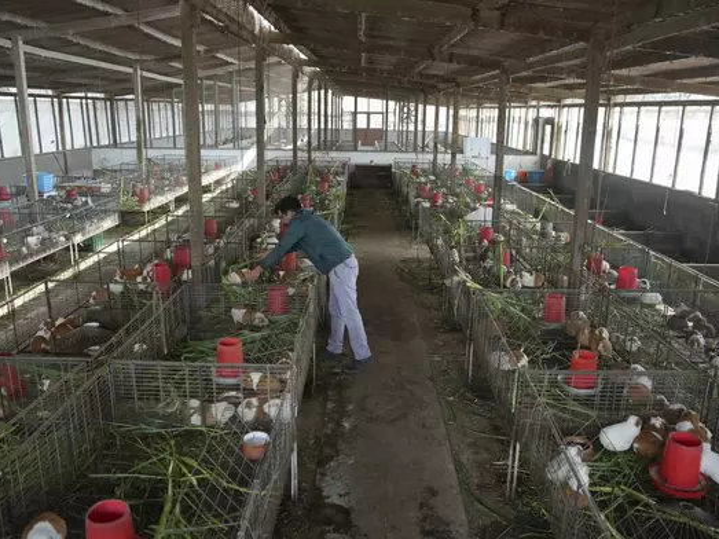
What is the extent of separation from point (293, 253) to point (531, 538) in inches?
186

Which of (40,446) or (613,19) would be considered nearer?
(40,446)

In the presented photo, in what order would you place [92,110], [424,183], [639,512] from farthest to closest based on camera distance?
[92,110], [424,183], [639,512]

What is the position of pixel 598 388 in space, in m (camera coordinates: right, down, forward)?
(1.80, 0.89, 4.62)

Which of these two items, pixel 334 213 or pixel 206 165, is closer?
pixel 334 213

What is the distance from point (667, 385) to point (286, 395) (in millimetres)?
3010

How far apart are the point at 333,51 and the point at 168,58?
750 centimetres

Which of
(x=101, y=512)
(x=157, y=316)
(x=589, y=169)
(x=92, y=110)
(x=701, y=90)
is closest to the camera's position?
(x=101, y=512)

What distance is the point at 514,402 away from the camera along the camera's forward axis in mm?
4666

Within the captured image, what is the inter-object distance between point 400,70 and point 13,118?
13.3 m

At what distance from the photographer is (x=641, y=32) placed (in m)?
6.24

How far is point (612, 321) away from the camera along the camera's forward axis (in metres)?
6.84

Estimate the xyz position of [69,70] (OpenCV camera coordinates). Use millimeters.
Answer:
(-9174, -6286, 19788)

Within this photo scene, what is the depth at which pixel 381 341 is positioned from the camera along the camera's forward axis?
887 centimetres

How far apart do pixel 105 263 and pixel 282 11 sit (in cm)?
660

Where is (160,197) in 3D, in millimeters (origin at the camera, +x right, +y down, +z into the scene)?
(-5283, -1915, 16541)

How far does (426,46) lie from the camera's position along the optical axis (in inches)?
451

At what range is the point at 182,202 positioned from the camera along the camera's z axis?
72.3 feet

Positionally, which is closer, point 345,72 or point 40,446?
point 40,446

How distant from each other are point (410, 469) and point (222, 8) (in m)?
6.57

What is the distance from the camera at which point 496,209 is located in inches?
491

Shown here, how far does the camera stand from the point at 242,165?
25361mm

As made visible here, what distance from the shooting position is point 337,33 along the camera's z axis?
11.7 m
